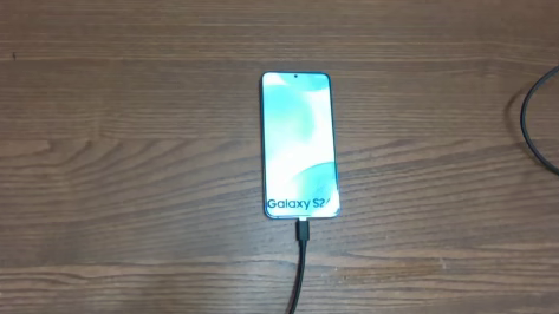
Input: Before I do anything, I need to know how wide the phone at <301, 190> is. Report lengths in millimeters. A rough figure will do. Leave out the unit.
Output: 75
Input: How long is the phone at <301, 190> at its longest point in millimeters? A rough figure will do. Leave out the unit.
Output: 157
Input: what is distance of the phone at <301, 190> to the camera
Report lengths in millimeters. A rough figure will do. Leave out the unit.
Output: 387
